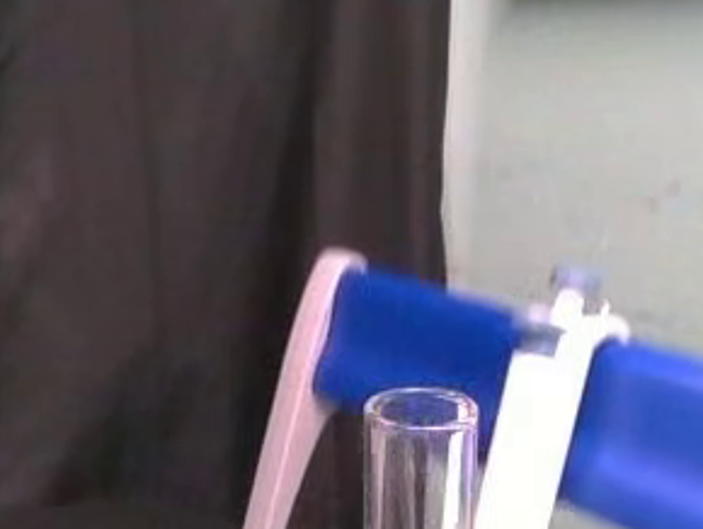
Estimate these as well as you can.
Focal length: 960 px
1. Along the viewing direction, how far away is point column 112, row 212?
29.9 in.
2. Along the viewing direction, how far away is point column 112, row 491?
31.3 in.
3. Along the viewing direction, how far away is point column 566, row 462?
14.8 in.
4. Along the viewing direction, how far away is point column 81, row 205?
29.3 in.
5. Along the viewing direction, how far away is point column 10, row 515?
29.4 in.
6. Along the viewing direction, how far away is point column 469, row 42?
35.9 in.
